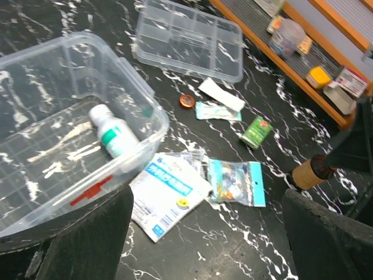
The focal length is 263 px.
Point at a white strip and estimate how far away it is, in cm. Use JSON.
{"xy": [221, 93], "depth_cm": 48.6}
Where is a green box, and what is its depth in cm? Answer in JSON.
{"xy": [255, 132], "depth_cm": 46.7}
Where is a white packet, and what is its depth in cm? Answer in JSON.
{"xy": [167, 190], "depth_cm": 37.3}
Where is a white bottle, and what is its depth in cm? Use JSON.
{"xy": [114, 132], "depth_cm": 35.7}
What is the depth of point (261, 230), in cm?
42.5
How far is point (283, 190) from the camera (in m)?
0.467
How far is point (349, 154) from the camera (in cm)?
35.6
